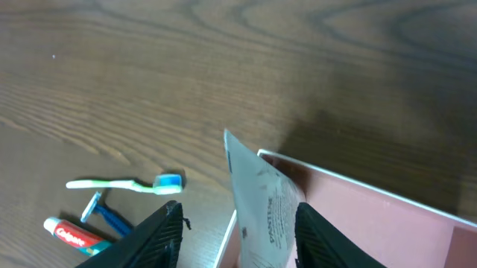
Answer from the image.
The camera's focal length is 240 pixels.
Input: If arms enter from the left and right edges of the photo and the nearer arm always does the grasp, should the left arm take the box near column 411, row 235?
Output: no
Input: After spinning the image a half circle, would the blue handle lie left or right of centre?
Output: right
